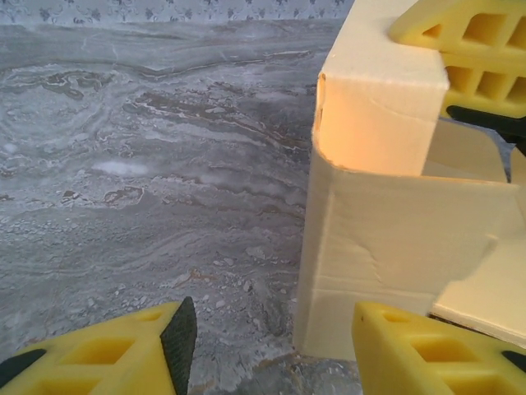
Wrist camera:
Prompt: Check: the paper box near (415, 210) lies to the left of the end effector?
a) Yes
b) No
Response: b

